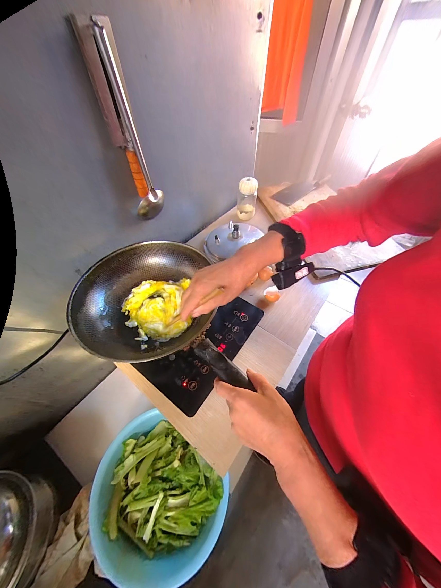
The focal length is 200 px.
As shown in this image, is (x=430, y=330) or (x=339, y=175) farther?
(x=339, y=175)

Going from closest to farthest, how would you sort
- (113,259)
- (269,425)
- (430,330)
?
(430,330) → (269,425) → (113,259)

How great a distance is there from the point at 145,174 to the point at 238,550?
145.0cm

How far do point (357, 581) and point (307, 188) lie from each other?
1095mm

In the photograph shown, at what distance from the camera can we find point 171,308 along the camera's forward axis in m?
0.49

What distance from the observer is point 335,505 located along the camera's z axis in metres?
0.19

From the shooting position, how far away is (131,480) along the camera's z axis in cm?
50.1

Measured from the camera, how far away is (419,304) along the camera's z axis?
0.539 feet

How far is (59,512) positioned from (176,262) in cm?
68.2

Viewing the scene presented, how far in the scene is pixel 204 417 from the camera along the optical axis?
0.41 m

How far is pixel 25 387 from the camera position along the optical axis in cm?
50.9

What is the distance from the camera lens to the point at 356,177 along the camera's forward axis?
158.6 cm

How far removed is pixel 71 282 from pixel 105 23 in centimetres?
46.0

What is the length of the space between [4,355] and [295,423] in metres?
0.60

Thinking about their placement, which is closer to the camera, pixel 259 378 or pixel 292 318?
pixel 259 378

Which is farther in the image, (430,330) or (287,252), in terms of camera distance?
(287,252)

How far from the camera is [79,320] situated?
16.09 inches

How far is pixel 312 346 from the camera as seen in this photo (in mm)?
1337

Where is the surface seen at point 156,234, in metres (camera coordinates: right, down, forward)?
(-0.196, -0.182, 0.606)

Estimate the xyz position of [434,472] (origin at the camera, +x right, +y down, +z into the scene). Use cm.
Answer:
(13.6, 11.3, 12.6)

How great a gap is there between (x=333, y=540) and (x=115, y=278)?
22.26 inches

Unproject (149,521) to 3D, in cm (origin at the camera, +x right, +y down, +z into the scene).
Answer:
(-16.6, 53.2, 46.6)

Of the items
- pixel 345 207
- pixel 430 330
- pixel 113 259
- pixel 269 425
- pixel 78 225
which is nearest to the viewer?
pixel 430 330
